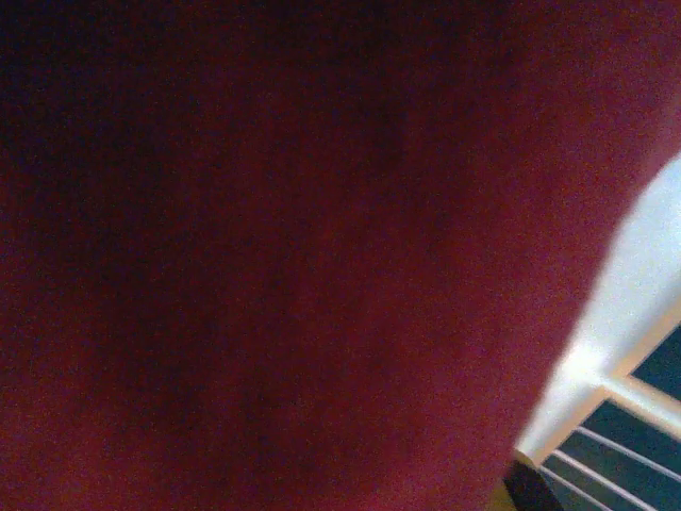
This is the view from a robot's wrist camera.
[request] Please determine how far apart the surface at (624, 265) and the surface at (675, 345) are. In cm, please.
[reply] about 8.2 cm
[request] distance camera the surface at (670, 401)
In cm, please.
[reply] about 35.8 cm
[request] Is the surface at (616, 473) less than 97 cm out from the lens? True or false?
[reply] true
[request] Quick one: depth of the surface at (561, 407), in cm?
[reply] about 44.7 cm
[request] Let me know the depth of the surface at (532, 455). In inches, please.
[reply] about 21.3 in
